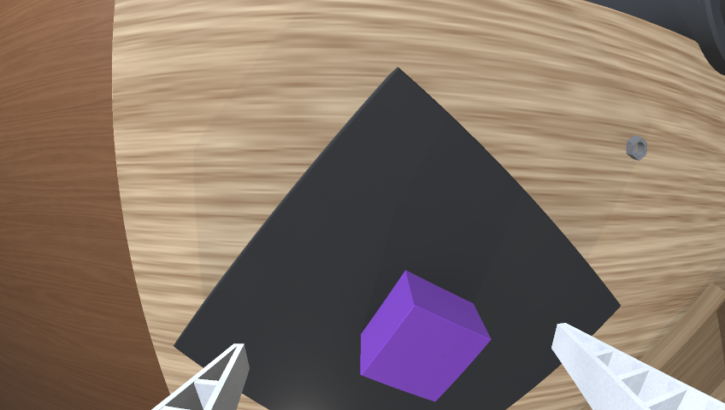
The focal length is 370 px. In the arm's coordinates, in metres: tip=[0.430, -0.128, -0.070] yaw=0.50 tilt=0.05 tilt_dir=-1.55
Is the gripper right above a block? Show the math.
Block: pixel (421, 338)
Going straight down, the gripper lands at: (404, 331)
Gap right in the picture: about 0.006 m
Gap up in the picture: about -0.003 m
Picture right, in the arm's axes = (cos(yaw), sin(yaw)) = (cos(0.50), sin(0.50)) = (0.878, 0.479)
Picture up, in the arm's axes = (-sin(yaw), cos(yaw)) = (-0.479, 0.878)
Move = gap right * picture right + gap up * picture up = 0.006 * (0.878, 0.479) + (-0.003) * (-0.479, 0.878) = (0.007, 0.000) m
New position = tip + move = (0.430, -0.128) + (0.007, 0.000) = (0.437, -0.128) m
Length of the move = sqrt(0.007^2 + 0.000^2) = 0.007 m
Lined up (within 0.02 m)? 0.007 < 0.02, so yes
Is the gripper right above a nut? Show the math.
Nut: pixel (640, 149)
Going straight down, the gripper lands at: (404, 331)
Gap right in the picture: about 0.157 m
Gap up in the picture: about 0.056 m
Picture right, in the arm's axes = (cos(yaw), sin(yaw)) = (cos(0.50), sin(0.50)) = (0.878, 0.479)
Picture up, in the arm's axes = (-sin(yaw), cos(yaw)) = (-0.479, 0.878)
Move = gap right * picture right + gap up * picture up = 0.157 * (0.878, 0.479) + 0.056 * (-0.479, 0.878) = (0.111, 0.124) m
New position = tip + move = (0.430, -0.128) + (0.111, 0.124) = (0.541, -0.004) m
Length of the move = sqrt(0.111^2 + 0.124^2) = 0.166 m
Lined up (within 0.02 m)? 0.166 >= 0.02, so no
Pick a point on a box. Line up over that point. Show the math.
Box: pixel (379, 231)
Going straight down, the gripper lands at: (404, 331)
Gap right in the picture: about -0.007 m
Gap up in the picture: about 0.029 m
Picture right, in the arm's axes = (cos(yaw), sin(yaw)) = (cos(0.50), sin(0.50)) = (0.878, 0.479)
Picture up, in the arm's axes = (-sin(yaw), cos(yaw)) = (-0.479, 0.878)
Move = gap right * picture right + gap up * picture up = -0.007 * (0.878, 0.479) + 0.029 * (-0.479, 0.878) = (-0.020, 0.022) m
New position = tip + move = (0.430, -0.128) + (-0.020, 0.022) = (0.410, -0.106) m
Length of the move = sqrt((-0.020)^2 + 0.022^2) = 0.030 m
Lined up already (within 0.02 m)? 0.030 >= 0.02, so no
